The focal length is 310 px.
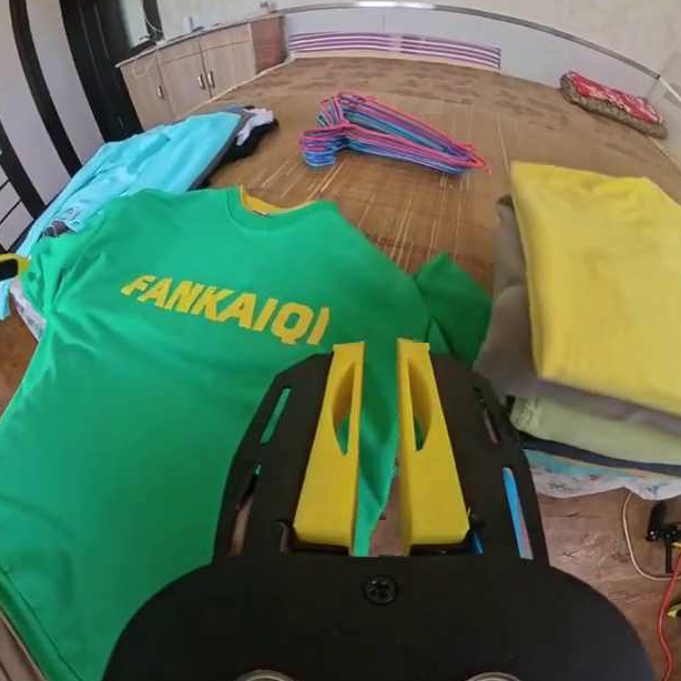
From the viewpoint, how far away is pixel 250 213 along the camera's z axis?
483 mm

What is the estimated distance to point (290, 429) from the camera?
0.270 feet

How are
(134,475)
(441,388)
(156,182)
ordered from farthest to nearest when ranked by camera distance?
1. (156,182)
2. (134,475)
3. (441,388)

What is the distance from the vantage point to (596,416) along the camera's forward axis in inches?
6.41

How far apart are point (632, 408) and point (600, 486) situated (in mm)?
412

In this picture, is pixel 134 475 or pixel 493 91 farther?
pixel 493 91

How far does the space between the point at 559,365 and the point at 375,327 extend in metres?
0.194

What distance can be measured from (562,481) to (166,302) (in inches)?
27.24

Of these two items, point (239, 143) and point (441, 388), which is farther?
point (239, 143)

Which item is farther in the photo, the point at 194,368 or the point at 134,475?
the point at 194,368

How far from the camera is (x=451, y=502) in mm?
61

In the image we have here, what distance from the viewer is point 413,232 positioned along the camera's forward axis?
46.5cm

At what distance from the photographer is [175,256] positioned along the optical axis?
451mm

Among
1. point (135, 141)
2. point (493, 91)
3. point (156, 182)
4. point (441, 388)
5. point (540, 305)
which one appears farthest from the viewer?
point (493, 91)

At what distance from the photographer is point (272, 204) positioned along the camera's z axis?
0.528 meters

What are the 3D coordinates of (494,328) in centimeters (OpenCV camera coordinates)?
(8.9, -0.7, 16.4)

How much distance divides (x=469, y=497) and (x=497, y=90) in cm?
176.0

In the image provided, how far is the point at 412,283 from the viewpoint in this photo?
12.56 inches

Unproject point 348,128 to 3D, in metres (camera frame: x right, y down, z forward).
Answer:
(0.006, -0.452, 0.574)

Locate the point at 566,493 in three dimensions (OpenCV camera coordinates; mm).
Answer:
(419, 291, 438)

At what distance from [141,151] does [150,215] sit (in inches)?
16.07

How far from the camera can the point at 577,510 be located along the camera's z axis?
0.673m

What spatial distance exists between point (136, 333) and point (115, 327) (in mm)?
43
